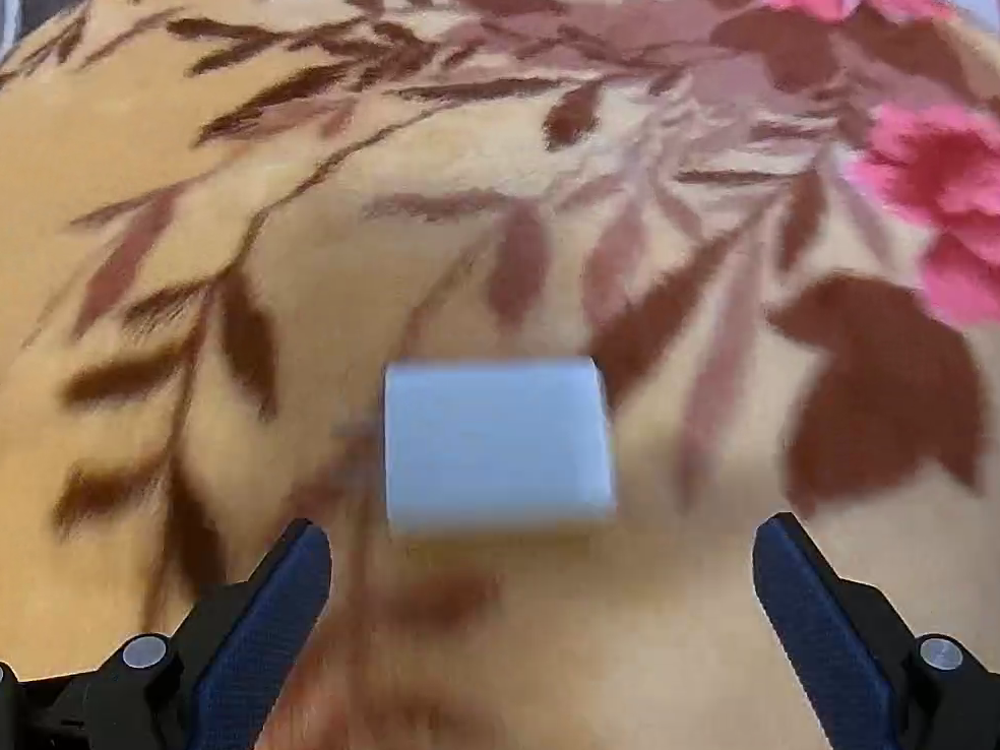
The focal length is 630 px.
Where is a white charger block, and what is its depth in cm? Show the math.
Pixel: (498, 448)
Edges: (383, 450), (611, 444)
Size in pixels = sqrt((611 - 383)^2 + (450 - 444)^2) = 228 px
Physical size: about 5.2 cm
Depth = focal length * physical size / size in pixels = 630 * 5.2 / 228 = 14.4 cm
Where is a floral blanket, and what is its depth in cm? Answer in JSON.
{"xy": [542, 194], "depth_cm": 20.9}
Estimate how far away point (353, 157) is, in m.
0.214
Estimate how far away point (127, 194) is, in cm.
19.9
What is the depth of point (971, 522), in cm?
15.9
